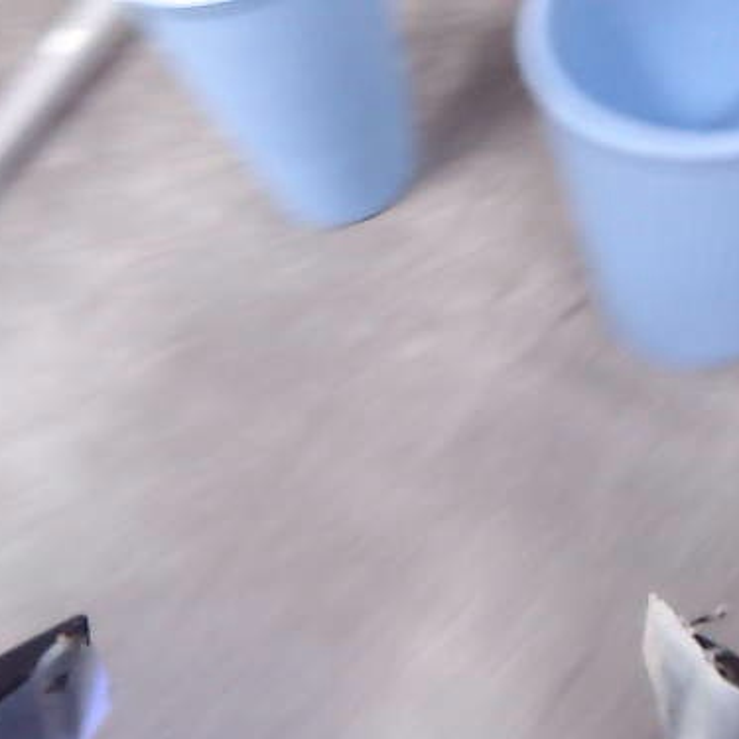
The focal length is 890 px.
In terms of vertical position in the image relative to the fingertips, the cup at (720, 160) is further up.
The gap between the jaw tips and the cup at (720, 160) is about 12.3 cm.
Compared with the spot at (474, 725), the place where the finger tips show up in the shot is higher.
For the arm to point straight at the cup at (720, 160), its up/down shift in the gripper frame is 6.6 cm up.
